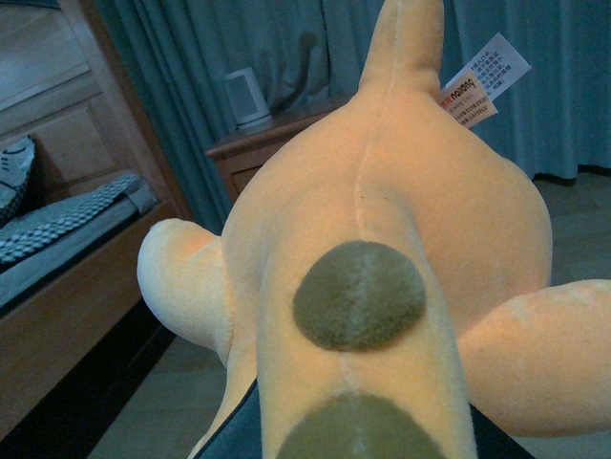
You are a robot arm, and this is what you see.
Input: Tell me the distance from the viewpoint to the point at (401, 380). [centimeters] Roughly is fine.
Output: Somewhere near 7 centimeters.
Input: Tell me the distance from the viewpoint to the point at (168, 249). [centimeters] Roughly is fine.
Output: Somewhere near 16 centimeters.
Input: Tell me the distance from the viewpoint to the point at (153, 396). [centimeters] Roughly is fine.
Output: Somewhere near 101 centimeters.
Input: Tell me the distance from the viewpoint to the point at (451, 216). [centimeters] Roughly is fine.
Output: Somewhere near 11 centimeters.
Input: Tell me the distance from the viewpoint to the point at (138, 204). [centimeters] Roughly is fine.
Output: Somewhere near 99 centimeters.
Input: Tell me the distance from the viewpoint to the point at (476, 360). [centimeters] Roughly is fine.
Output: Somewhere near 10 centimeters.
